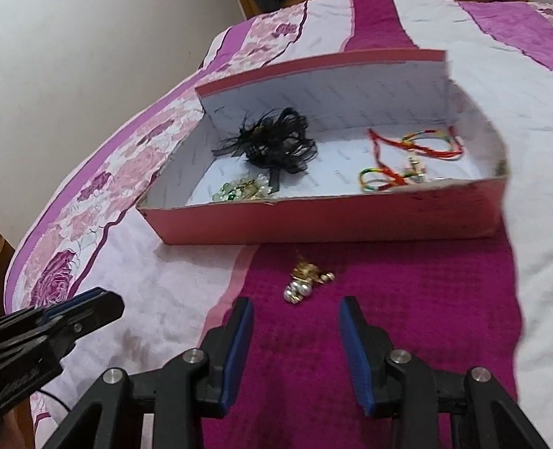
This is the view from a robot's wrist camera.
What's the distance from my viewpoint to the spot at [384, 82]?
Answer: 0.233 meters
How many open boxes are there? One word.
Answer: One
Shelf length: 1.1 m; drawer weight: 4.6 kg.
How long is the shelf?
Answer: 1.1 m
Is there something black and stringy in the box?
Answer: Yes, there is.
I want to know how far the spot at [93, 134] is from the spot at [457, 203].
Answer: 1.853 meters
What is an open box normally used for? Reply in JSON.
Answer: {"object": "open box", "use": "holding and storing things"}
